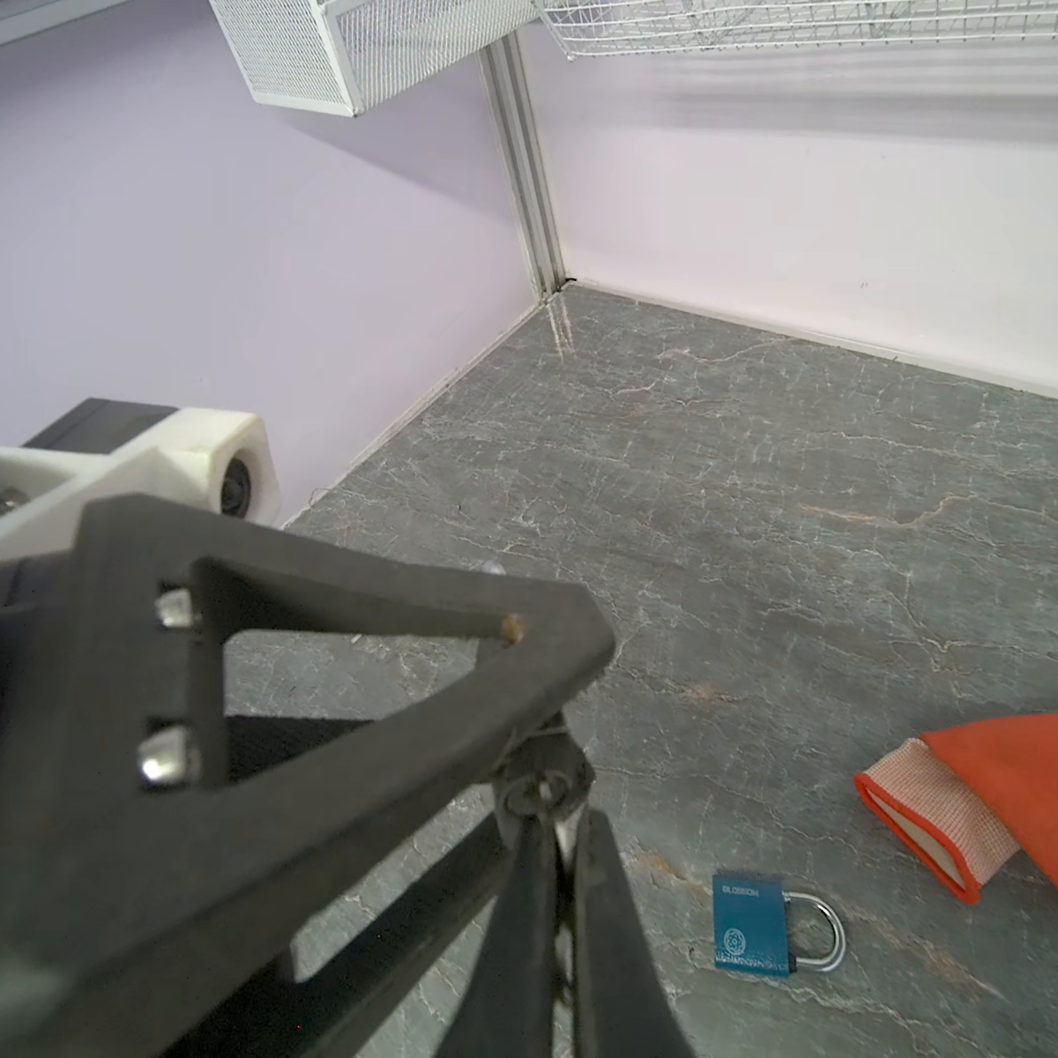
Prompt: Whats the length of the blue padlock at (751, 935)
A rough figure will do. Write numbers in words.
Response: Six centimetres

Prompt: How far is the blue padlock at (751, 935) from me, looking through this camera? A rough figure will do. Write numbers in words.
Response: Twenty-nine centimetres

